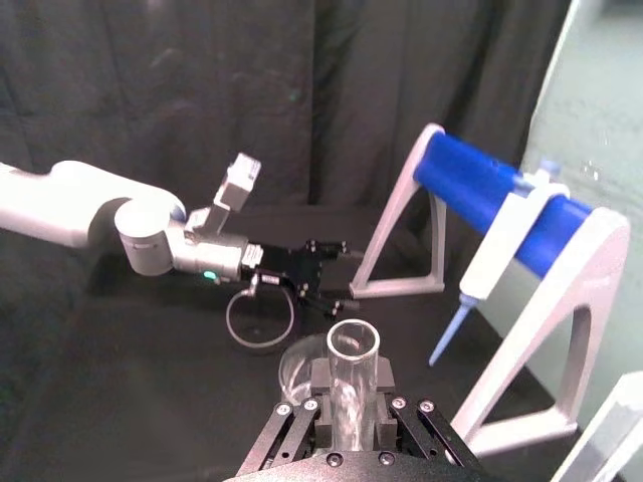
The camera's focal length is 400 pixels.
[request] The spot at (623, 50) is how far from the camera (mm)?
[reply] 694
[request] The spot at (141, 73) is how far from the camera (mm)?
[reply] 761
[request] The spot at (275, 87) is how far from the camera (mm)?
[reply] 803
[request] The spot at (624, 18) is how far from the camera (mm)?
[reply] 692
